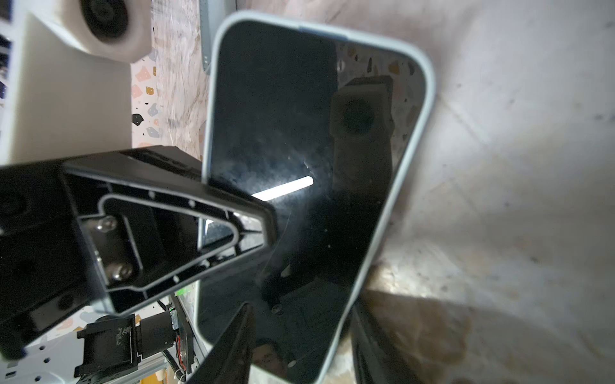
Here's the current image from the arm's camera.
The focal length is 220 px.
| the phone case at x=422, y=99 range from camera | 6.5 cm. |
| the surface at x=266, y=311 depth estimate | 10.0 cm. |
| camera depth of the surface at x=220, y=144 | 8.4 cm. |
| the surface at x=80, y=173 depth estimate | 7.6 cm. |
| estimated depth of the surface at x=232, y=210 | 8.0 cm. |
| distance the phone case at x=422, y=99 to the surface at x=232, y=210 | 7.2 cm. |
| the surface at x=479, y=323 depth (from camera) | 6.3 cm. |
